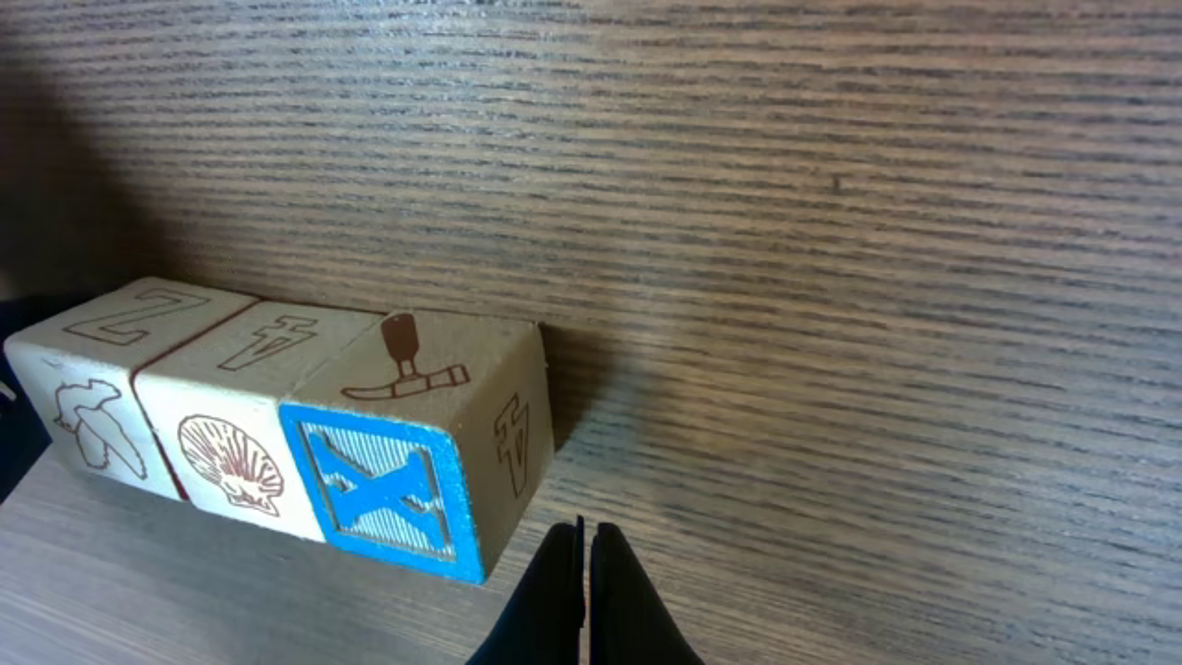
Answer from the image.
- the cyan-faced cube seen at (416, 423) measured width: 1.7 inches
